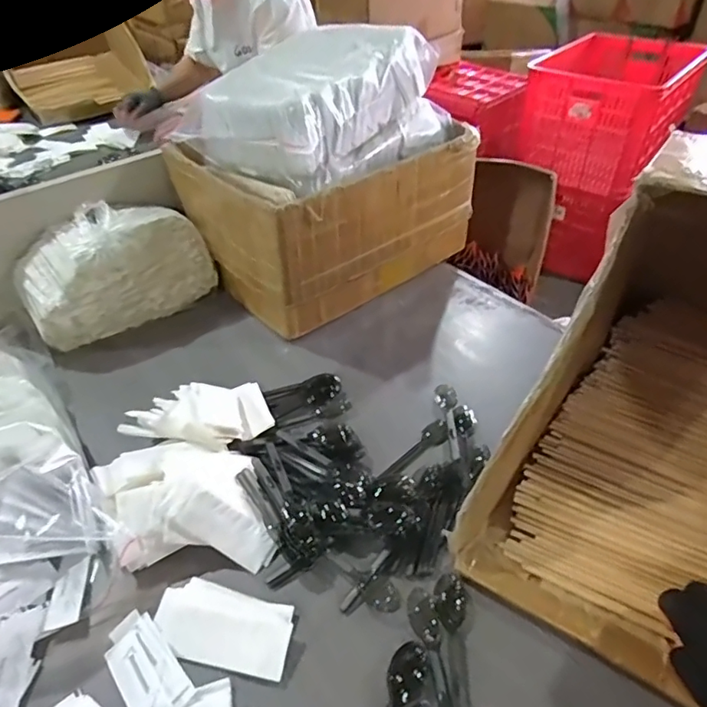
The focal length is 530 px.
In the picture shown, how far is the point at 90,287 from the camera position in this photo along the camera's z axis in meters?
0.74

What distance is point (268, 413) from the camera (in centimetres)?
64.1

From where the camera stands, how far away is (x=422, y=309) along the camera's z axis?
0.83 metres

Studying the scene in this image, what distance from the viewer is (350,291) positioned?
31.45 inches

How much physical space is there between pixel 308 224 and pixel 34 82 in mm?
1289

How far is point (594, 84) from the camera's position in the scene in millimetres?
1579

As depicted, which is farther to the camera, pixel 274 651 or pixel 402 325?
pixel 402 325

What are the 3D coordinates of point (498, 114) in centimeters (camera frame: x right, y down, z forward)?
(50.0, -82.2, 181.1)

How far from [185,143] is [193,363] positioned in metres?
0.33

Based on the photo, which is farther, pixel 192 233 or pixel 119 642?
pixel 192 233

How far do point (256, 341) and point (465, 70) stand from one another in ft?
5.43

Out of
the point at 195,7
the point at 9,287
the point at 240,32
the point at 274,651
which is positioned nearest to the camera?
the point at 274,651

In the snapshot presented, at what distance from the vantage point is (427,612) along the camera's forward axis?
0.48 m

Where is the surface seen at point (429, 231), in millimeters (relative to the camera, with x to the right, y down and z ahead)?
(121, -197, 846)

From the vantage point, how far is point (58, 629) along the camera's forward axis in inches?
18.69

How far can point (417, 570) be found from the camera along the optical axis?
513 millimetres

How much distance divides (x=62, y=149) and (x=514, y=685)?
149.4 cm

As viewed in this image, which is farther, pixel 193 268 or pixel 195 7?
pixel 195 7

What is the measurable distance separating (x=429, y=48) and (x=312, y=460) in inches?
25.02

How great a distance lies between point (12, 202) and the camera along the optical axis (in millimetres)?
722

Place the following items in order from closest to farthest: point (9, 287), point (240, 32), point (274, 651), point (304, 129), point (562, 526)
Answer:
1. point (274, 651)
2. point (562, 526)
3. point (304, 129)
4. point (9, 287)
5. point (240, 32)

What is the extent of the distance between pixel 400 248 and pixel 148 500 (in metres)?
0.52

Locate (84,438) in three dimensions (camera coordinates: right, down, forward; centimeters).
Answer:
(-33.2, 10.6, 65.1)
